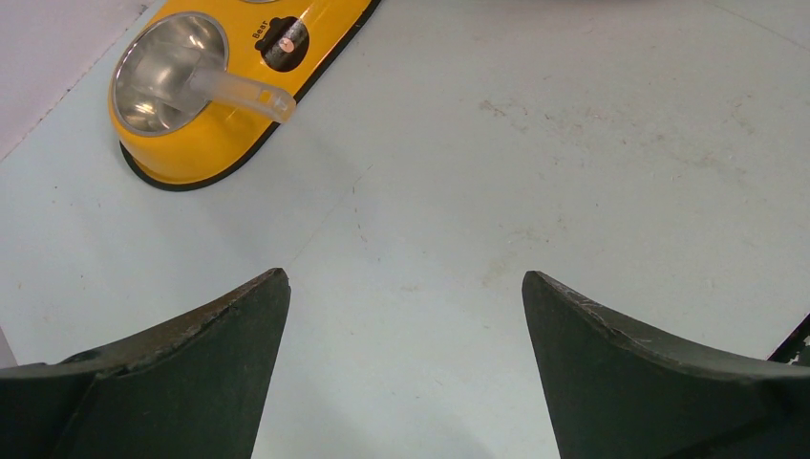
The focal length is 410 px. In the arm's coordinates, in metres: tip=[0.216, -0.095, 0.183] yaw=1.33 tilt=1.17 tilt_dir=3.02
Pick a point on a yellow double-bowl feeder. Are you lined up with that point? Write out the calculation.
Yellow double-bowl feeder: at (226, 59)
Spot straight below the gripper: (466, 313)
Offset right in the picture ≈ -0.212 m
Offset up in the picture ≈ 0.239 m
Picture right, in the arm's axes = (cos(yaw), sin(yaw)) = (cos(1.33), sin(1.33)) = (0.238, 0.971)
Picture up, in the arm's axes = (-sin(yaw), cos(yaw)) = (-0.971, 0.238)
Move = offset right × picture right + offset up × picture up = -0.212 × (0.238, 0.971) + 0.239 × (-0.971, 0.238) = (-0.283, -0.149) m
New position = tip + move = (0.216, -0.095) + (-0.283, -0.149) = (-0.067, -0.244) m
Distance to move = √((-0.283)² + (-0.149)²) = 0.320 m
Lined up (within 0.02 m)? 0.320 ≥ 0.02, so no
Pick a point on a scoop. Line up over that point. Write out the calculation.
Scoop: at (178, 74)
Spot straight below the gripper: (466, 313)
Offset right in the picture ≈ -0.293 m
Offset up in the picture ≈ 0.254 m
Picture right, in the arm's axes = (cos(yaw), sin(yaw)) = (cos(1.33), sin(1.33)) = (0.238, 0.971)
Picture up, in the arm's axes = (-sin(yaw), cos(yaw)) = (-0.971, 0.238)
Move = offset right × picture right + offset up × picture up = -0.293 × (0.238, 0.971) + 0.254 × (-0.971, 0.238) = (-0.316, -0.224) m
New position = tip + move = (0.216, -0.095) + (-0.316, -0.224) = (-0.100, -0.319) m
Distance to move = √((-0.316)² + (-0.224)²) = 0.387 m
Lined up before moving (within 0.02 m)? 0.387 ≥ 0.02, so no
